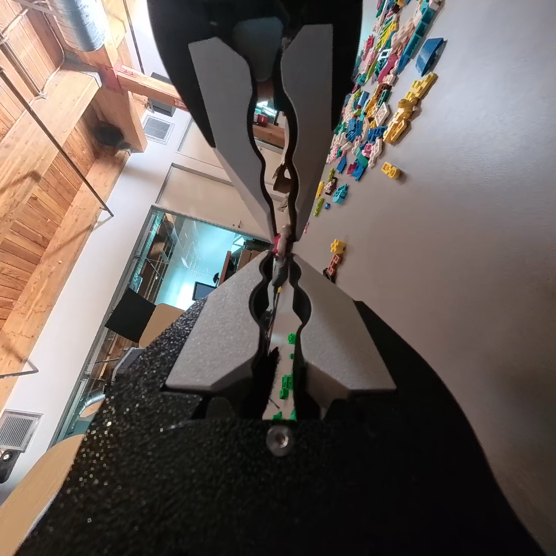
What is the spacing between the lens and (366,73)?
33.9cm

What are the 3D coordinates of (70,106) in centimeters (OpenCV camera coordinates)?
(-247.2, -204.1, 277.5)

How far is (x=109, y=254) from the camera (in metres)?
3.664

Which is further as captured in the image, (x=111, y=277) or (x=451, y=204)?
(x=111, y=277)

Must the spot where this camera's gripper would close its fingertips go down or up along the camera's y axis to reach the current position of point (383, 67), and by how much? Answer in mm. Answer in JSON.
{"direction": "up", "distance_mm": 228}

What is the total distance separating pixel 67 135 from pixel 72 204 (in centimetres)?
126.1

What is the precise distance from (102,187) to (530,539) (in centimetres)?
499.5

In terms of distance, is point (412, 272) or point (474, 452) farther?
point (412, 272)

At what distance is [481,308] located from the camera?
109 millimetres

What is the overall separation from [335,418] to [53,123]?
4090 millimetres

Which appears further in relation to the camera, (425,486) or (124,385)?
(124,385)

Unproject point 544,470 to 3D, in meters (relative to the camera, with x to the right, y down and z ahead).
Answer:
(0.088, 0.063, 0.077)

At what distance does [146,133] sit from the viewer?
433.8 centimetres

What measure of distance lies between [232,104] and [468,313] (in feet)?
0.503

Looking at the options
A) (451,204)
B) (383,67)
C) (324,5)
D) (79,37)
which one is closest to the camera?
(324,5)

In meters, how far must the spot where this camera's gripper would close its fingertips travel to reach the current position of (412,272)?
0.091

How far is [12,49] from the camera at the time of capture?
231.4 centimetres

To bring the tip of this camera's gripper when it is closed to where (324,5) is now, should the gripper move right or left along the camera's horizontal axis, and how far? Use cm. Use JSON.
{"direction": "right", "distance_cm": 2.0}

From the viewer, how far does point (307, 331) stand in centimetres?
8.1

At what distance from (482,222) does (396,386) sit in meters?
0.108

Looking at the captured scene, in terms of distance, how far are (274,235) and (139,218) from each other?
4.549m

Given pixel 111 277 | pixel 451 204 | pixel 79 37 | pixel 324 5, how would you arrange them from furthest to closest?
pixel 111 277 → pixel 79 37 → pixel 451 204 → pixel 324 5

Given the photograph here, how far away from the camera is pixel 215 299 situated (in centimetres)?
9.5

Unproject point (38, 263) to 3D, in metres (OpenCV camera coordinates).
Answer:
(-3.385, -0.198, 3.291)

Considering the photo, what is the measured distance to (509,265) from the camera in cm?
10.2

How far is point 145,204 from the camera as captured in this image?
402.1cm

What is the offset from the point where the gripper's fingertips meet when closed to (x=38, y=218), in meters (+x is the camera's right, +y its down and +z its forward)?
(-3.193, -0.779, 2.959)
